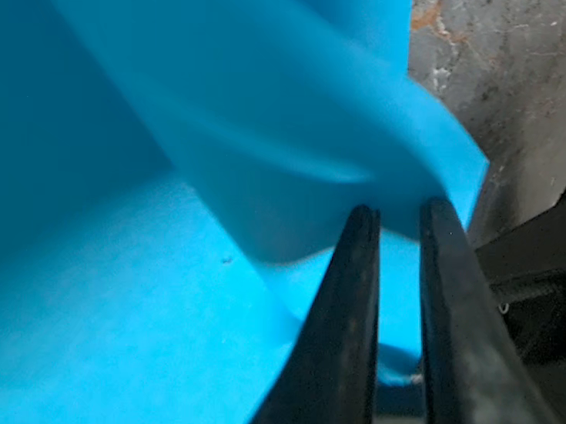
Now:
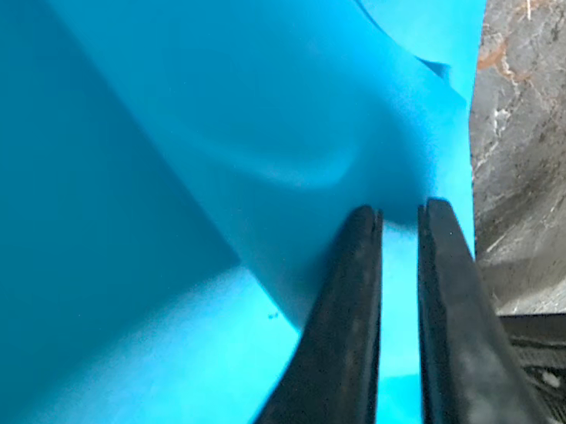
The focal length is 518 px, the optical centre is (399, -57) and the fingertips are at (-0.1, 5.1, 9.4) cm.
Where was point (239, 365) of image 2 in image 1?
[195, 307]
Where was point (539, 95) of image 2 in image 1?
[477, 55]
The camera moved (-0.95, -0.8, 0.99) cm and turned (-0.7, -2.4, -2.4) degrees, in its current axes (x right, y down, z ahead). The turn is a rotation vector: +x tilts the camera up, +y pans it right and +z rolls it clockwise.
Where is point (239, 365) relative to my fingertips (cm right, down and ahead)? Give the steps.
In image 1: (195, 307)
Lens distortion: small
With the camera's turn undone = (195, 307) rotated by (0.7, 2.4, 2.4) degrees = (207, 284)
Disparity in y = 284 - 365 = -81 px
Pixels from centre = 284 - (-57) = 341 px
Depth = (focal length * move down - pixels from centre * move ahead) / disparity = (518 * (-0.8) - 341 * 0.99) / (-81) = (-414.4 - 337.59) / (-81) = -751.99 / (-81) = 9.3 cm
Right of the camera: about -2.9 cm
Down from the camera: about 7.1 cm
Offset = (right, down, depth) - fingertips = (-2.9, 7.1, 9.3) - (-0.1, 5.1, 9.4) = (-2.8, 2.0, -0.1) cm
Would closing now pinch that exact spot? maybe
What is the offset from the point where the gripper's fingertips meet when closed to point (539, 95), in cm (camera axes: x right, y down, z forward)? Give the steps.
In image 1: (477, 55)
Lens distortion: small
With the camera's turn undone = (477, 55) rotated by (0.7, 2.4, 2.4) degrees = (494, 53)
Disparity in x = 494 - 539 = -45 px
Pixels from centre = 494 - 399 = 95 px
Depth = (focal length * move right - pixels from centre * move ahead) / disparity = (518 * (-0.95) - 95 * 0.99) / (-45) = (-492.1 - 94.05) / (-45) = -586.15 / (-45) = 13.0 cm
Right of the camera: about 3.5 cm
Down from the camera: about 3.6 cm
Offset = (right, down, depth) - fingertips = (3.5, 3.6, 13.0) - (-0.1, 5.1, 9.4) = (3.6, -1.5, 3.6) cm
Would closing now pinch that exact spot? no
